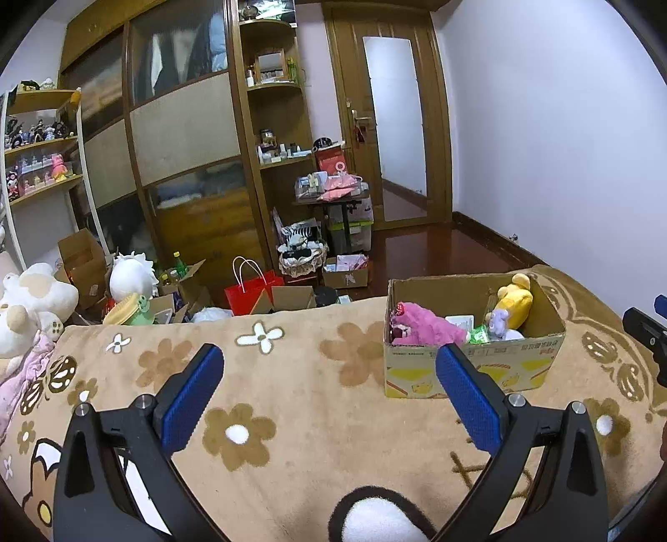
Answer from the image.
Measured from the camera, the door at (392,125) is 175.2 cm away.
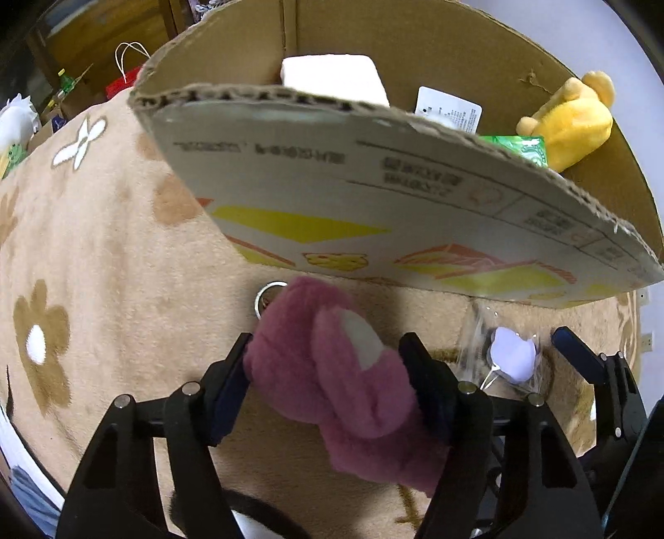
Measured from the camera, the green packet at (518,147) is 8.4 cm away.
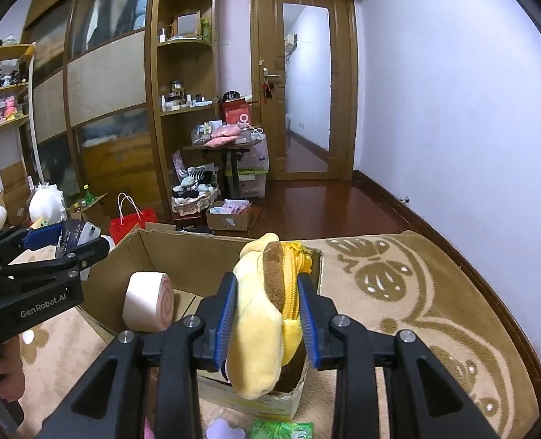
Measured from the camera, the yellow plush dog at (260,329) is 9.5 cm away.
